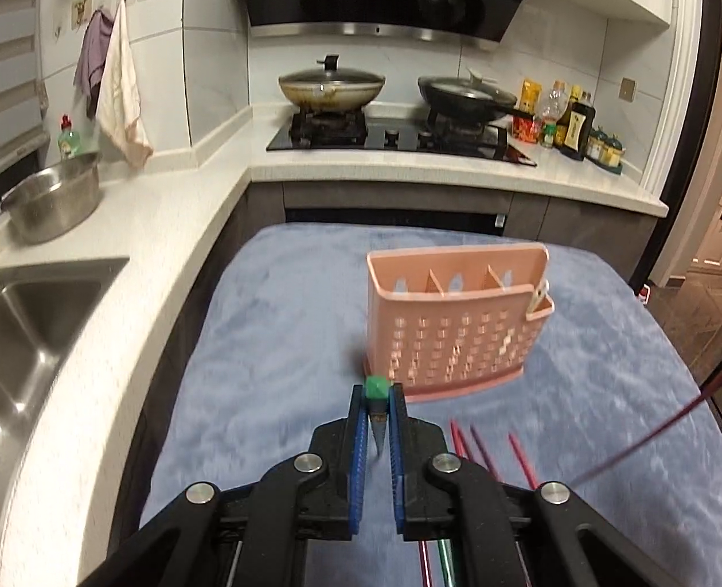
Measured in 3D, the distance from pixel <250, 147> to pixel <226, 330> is 0.651 m.
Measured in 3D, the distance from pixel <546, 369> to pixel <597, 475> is 0.149 m.
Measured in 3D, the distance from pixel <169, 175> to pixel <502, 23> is 1.161 m.
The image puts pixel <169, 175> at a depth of 0.730 m.
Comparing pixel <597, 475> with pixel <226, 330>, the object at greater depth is pixel <226, 330>.
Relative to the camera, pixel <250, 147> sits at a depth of 0.884 m.
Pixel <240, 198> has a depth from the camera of 0.747 m.
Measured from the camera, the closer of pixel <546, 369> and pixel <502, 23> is pixel <546, 369>.
